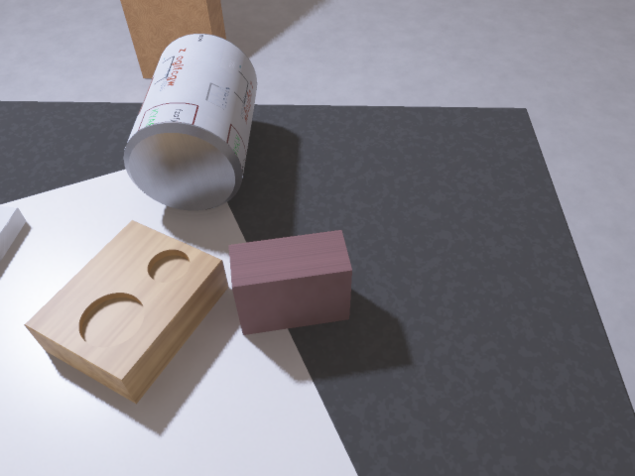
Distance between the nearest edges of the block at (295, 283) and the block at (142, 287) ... 9 mm
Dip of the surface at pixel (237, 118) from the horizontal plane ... 63 degrees
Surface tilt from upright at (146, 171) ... 0 degrees
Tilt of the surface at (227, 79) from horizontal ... 41 degrees
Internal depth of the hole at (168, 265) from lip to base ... 5 mm
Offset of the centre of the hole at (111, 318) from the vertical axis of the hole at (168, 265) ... 42 mm
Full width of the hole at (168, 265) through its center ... 24 mm
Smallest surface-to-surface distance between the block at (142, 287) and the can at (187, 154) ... 29 mm
